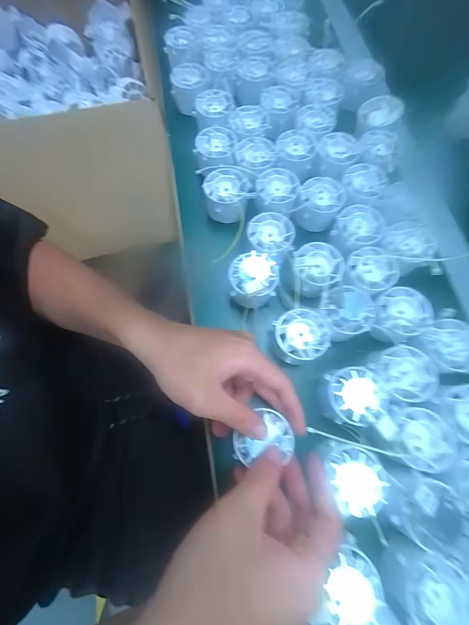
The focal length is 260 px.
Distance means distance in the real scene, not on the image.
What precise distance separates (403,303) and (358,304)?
4.5cm

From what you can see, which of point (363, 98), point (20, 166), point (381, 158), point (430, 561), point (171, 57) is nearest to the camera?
point (430, 561)

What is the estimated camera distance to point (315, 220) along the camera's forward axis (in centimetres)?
29.1

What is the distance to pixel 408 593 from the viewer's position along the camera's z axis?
18.9 centimetres

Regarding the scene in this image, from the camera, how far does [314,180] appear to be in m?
0.292

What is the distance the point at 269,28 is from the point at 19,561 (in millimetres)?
649

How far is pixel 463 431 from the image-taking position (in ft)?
0.713

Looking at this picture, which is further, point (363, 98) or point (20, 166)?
point (20, 166)

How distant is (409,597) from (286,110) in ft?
1.604

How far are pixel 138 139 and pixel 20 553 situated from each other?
474 mm

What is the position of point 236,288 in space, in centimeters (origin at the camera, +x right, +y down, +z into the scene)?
(0.2, -2.4, 25.6)

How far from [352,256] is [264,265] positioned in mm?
95

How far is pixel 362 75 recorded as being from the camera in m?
0.336

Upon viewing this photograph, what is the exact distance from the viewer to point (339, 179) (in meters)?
0.295

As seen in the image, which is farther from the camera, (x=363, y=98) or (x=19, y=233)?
(x=363, y=98)

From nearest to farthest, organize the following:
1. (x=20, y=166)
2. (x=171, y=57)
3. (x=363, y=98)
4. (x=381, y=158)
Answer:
(x=381, y=158)
(x=363, y=98)
(x=171, y=57)
(x=20, y=166)

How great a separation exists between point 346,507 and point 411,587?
7.4cm

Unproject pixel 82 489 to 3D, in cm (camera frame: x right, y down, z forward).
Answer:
(-15.5, 18.2, 26.3)

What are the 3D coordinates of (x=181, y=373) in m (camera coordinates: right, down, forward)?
(-0.041, 0.047, 0.197)

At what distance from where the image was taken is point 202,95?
330mm

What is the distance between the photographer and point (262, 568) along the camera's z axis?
0.457 feet

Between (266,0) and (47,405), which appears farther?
(266,0)

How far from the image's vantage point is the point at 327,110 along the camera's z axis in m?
0.320
